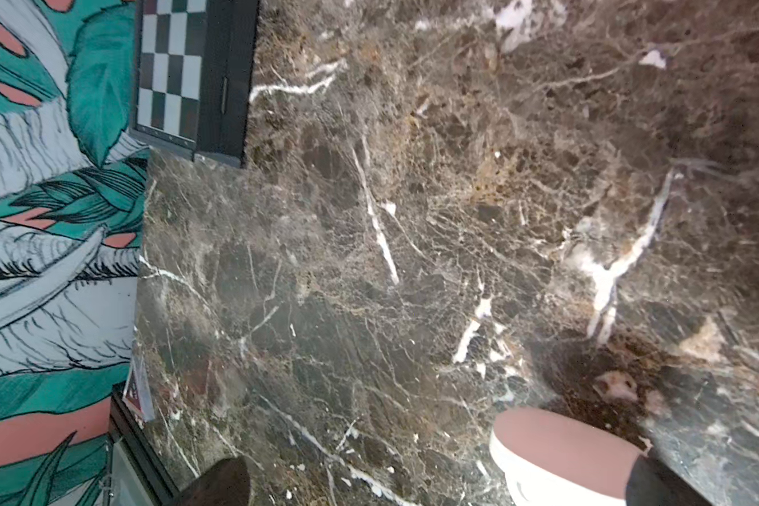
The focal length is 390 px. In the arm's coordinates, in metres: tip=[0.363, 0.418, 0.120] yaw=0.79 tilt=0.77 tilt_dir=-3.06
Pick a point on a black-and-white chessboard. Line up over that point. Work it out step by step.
Black-and-white chessboard: pixel (194, 22)
Going straight down, the gripper lands at: (560, 379)
Gap right in the picture ≈ -0.244 m
Gap up in the picture ≈ 0.210 m
Picture right, in the arm's axes = (cos(yaw), sin(yaw)) = (cos(0.79), sin(0.79)) = (0.704, 0.710)
Picture up, in the arm's axes = (-sin(yaw), cos(yaw)) = (-0.710, 0.704)
Move = gap right × picture right + gap up × picture up = -0.244 × (0.704, 0.710) + 0.210 × (-0.710, 0.704) = (-0.321, -0.025) m
New position = tip + move = (0.363, 0.418) + (-0.321, -0.025) = (0.042, 0.393) m
Length of the move = √((-0.321)² + (-0.025)²) = 0.322 m
Lined up already (within 0.02 m)? 0.322 ≥ 0.02, so no
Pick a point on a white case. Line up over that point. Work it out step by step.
White case: pixel (568, 473)
Going straight down, the gripper lands at: (560, 379)
Gap right in the picture ≈ 0.019 m
Gap up in the picture ≈ -0.014 m
Picture right, in the arm's axes = (cos(yaw), sin(yaw)) = (cos(0.79), sin(0.79)) = (0.704, 0.710)
Picture up, in the arm's axes = (-sin(yaw), cos(yaw)) = (-0.710, 0.704)
Move = gap right × picture right + gap up × picture up = 0.019 × (0.704, 0.710) + (-0.014) × (-0.710, 0.704) = (0.023, 0.004) m
New position = tip + move = (0.363, 0.418) + (0.023, 0.004) = (0.386, 0.422) m
Length of the move = √(0.023² + 0.004²) = 0.023 m
Lined up already (within 0.02 m)? 0.023 ≥ 0.02, so no
